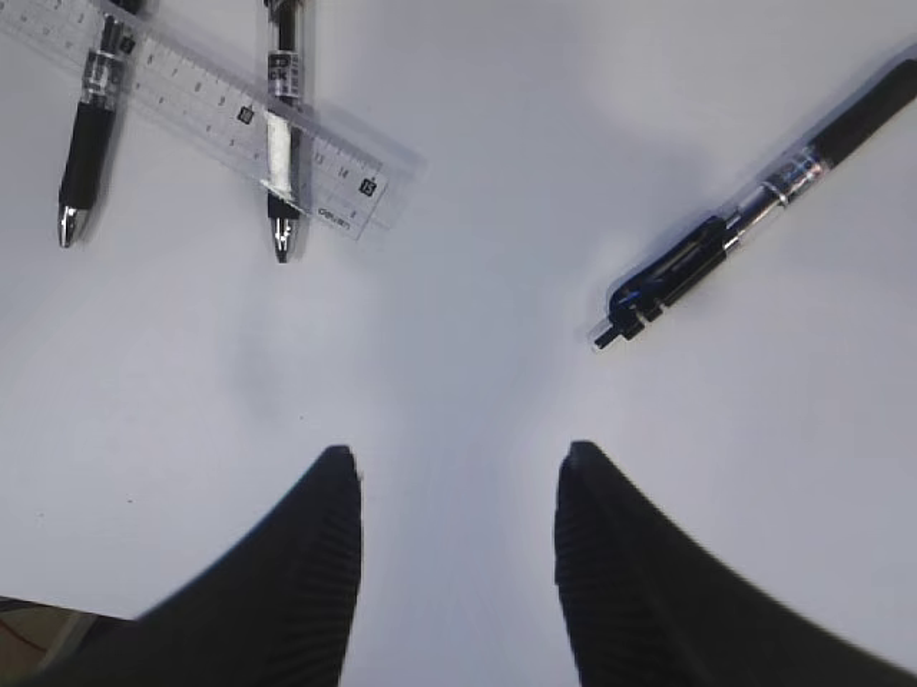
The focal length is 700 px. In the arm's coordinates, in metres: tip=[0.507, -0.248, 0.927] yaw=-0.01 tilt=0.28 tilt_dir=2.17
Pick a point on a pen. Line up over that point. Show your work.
Pen: pixel (760, 201)
Spot straight below the gripper: (509, 315)
Offset right in the image: about 0.082 m
Offset up in the image: about 0.040 m
Image right, in the arm's axes = (cos(yaw), sin(yaw)) = (cos(-0.01), sin(-0.01)) = (1.000, -0.010)
Image up, in the arm's axes = (-sin(yaw), cos(yaw)) = (0.010, 1.000)
Move = offset right * image right + offset up * image up = 0.082 * (1.000, -0.010) + 0.040 * (0.010, 1.000) = (0.082, 0.039) m
New position = tip + move = (0.507, -0.248) + (0.082, 0.039) = (0.589, -0.209) m
Length of the move = sqrt(0.082^2 + 0.039^2) = 0.091 m
Lined up to begin with (within 0.02 m)? 0.091 >= 0.02, so no
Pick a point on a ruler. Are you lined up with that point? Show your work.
Ruler: pixel (217, 108)
Spot straight below the gripper: (509, 315)
Offset right in the image: about -0.103 m
Offset up in the image: about 0.072 m
Image right, in the arm's axes = (cos(yaw), sin(yaw)) = (cos(-0.01), sin(-0.01)) = (1.000, -0.010)
Image up, in the arm's axes = (-sin(yaw), cos(yaw)) = (0.010, 1.000)
Move = offset right * image right + offset up * image up = -0.103 * (1.000, -0.010) + 0.072 * (0.010, 1.000) = (-0.102, 0.073) m
New position = tip + move = (0.507, -0.248) + (-0.102, 0.073) = (0.405, -0.175) m
Length of the move = sqrt((-0.102)^2 + 0.073^2) = 0.125 m
Lined up (within 0.02 m)? 0.125 >= 0.02, so no
